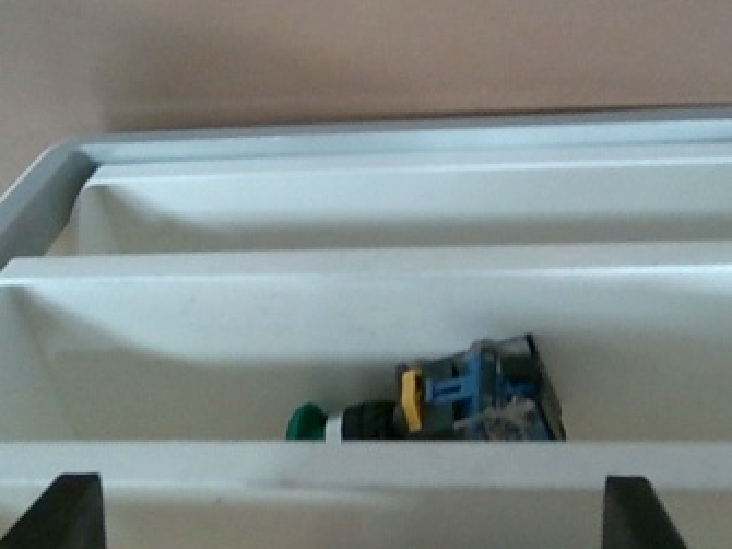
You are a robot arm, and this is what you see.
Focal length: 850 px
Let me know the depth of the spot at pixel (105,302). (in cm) Around 25.2cm
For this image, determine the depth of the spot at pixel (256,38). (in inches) Around 11.5in
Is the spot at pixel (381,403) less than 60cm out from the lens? Yep
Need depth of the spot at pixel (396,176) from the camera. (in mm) Around 291mm
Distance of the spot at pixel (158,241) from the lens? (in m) Around 0.310m
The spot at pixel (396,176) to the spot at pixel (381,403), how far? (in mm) Around 81mm
